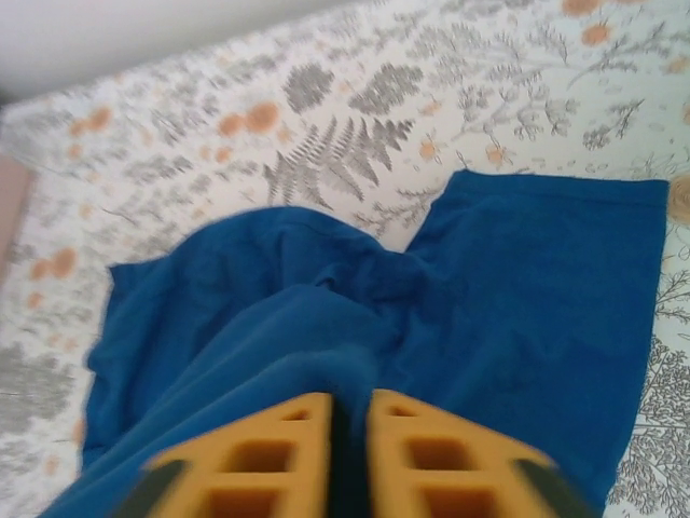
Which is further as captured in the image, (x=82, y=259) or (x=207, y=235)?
(x=82, y=259)

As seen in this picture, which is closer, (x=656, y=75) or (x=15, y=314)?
(x=656, y=75)

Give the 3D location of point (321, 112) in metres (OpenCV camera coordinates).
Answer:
(-0.025, -0.148, 0.433)

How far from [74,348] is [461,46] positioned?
0.500 meters

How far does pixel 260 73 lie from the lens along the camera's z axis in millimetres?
484

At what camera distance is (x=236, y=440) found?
7.1cm

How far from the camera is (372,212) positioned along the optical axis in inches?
14.80

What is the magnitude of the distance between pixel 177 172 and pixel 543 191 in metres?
0.380

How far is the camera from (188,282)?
1.328ft

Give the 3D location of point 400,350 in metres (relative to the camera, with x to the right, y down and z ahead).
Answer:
(0.039, 0.067, 0.308)

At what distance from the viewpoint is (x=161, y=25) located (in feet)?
1.811

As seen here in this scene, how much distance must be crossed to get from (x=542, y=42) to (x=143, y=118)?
45.9 centimetres

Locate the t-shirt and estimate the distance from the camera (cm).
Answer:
(518, 292), 29.9 cm

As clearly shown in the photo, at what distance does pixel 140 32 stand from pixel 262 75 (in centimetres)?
22.0

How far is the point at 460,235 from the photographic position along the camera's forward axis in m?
0.321

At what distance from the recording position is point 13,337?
0.490 meters

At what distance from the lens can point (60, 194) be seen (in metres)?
0.544

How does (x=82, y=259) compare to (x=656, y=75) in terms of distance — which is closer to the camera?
(x=656, y=75)
